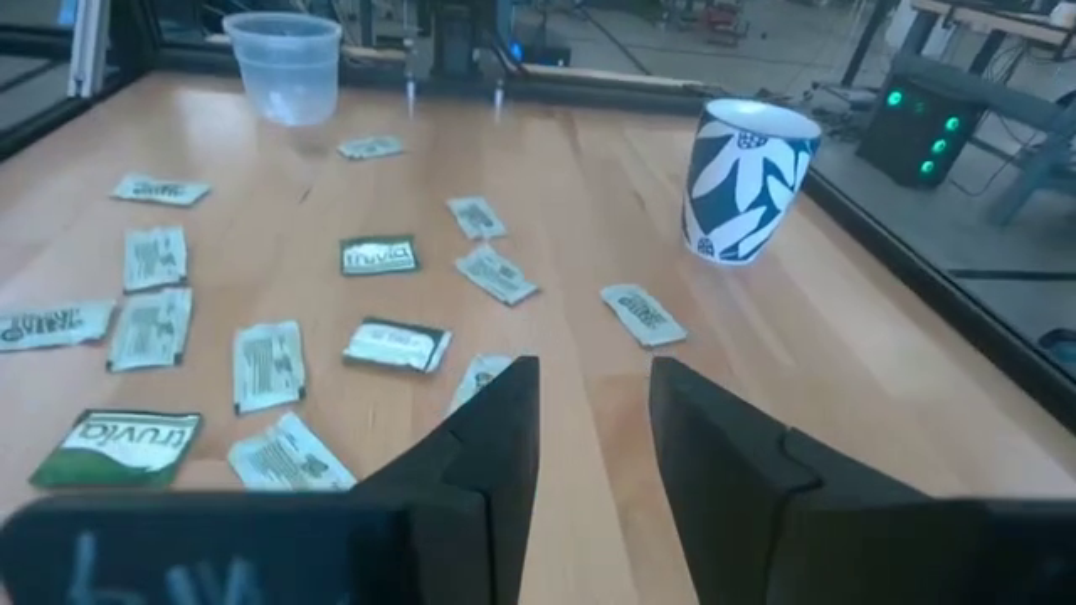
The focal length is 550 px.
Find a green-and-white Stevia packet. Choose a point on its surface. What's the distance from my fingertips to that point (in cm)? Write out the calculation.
Where the fingertips would meet: pixel (589, 393), depth ≈ 10.9 cm
Green-and-white Stevia packet: pixel (390, 343), depth ≈ 30.9 cm
Forward = object depth - fingertip depth = 30.9 - 10.9 = 20.0 cm
Right of the fingertips ≈ -9.2 cm
Down from the fingertips ≈ 0.6 cm
Total distance = √(forward² + right² + down²) = √(20.0² + (-9.2)² + 0.6²) = 22.0 cm
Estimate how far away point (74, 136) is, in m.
0.473
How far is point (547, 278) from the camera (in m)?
0.385
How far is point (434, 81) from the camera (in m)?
0.662
